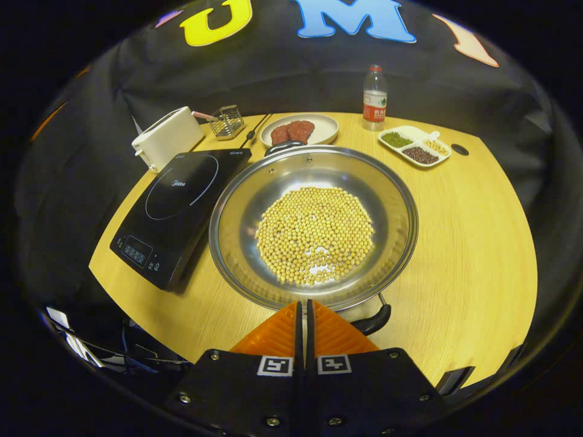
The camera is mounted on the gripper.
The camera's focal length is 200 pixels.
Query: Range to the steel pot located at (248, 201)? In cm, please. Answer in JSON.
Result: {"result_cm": 29.0}
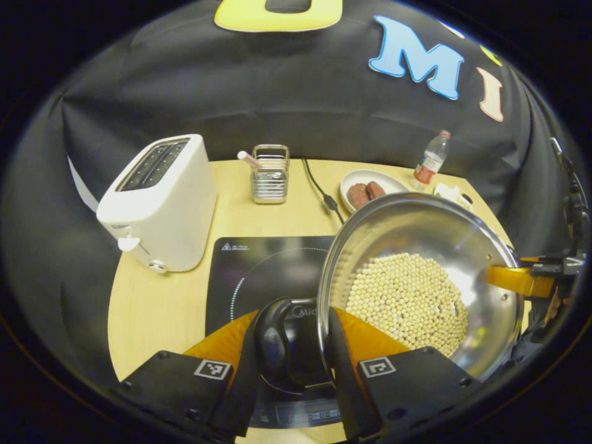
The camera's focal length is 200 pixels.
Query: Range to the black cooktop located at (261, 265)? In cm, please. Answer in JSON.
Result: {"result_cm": 26.5}
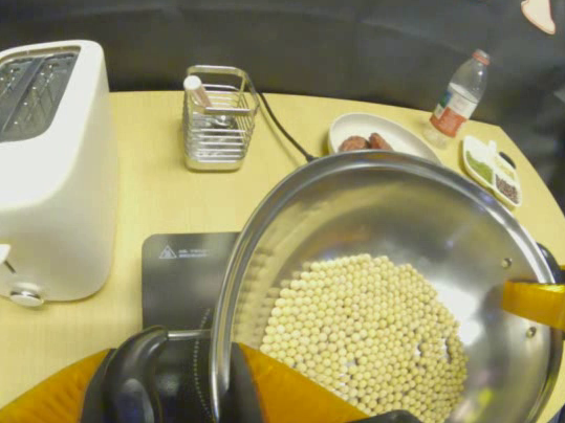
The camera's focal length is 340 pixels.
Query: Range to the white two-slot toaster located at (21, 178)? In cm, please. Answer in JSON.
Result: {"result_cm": 12.5}
